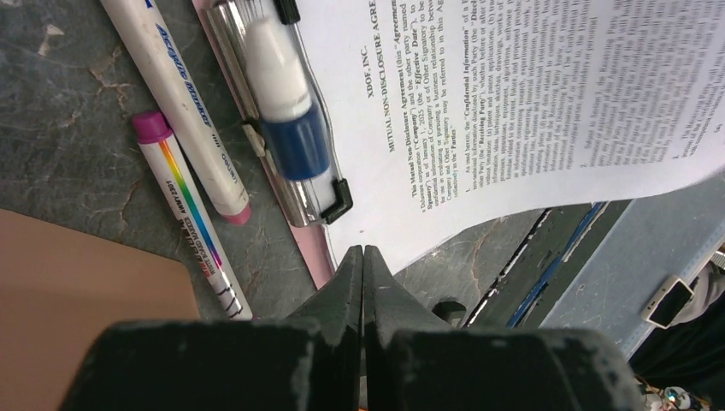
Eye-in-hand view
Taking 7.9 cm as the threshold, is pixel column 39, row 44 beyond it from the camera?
Yes.
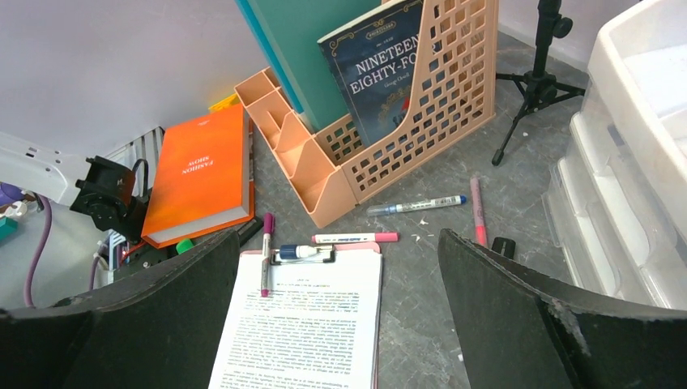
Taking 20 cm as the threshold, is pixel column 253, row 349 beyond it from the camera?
Yes.
